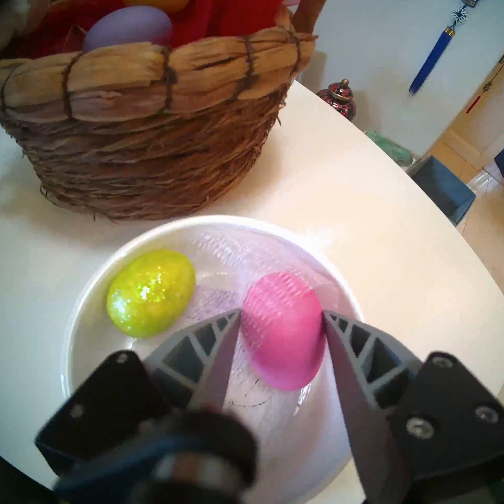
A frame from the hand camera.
- In a mirror-image copy of this picture, where would the glittery yellow-green egg at [150, 293] be relative to the pink easter egg at [282, 330]: right or left?
- right
- In a frame centered on the pink easter egg at [282, 330] with image x pointing right, is the x coordinate of the glittery yellow-green egg at [150, 293] negative or positive?
- negative
- If the photo were a map with north at the top, would the glittery yellow-green egg at [150, 293] be south of the purple egg at [140, 23]?
- yes
